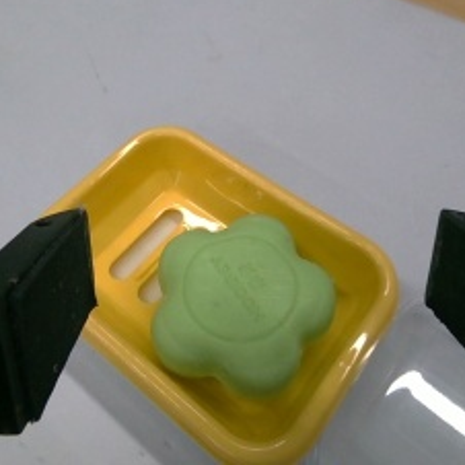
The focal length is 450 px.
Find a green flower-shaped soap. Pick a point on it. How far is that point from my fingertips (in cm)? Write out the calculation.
Where the fingertips would meet: pixel (256, 243), depth ≈ 11.2 cm
Green flower-shaped soap: pixel (243, 303), depth ≈ 14.7 cm
Ahead = object depth - fingertip depth = 14.7 - 11.2 = 3.5 cm
Right of the fingertips ≈ -0.2 cm
Down from the fingertips ≈ 2.2 cm
Total distance = sqrt(ahead^2 + right^2 + down^2) = sqrt(3.5^2 + (-0.2)^2 + 2.2^2) = 4.1 cm
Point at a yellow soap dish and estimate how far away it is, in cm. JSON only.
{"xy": [363, 280], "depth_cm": 17.1}
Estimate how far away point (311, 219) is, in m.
0.18
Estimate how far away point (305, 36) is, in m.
0.29
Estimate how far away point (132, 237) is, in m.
0.20
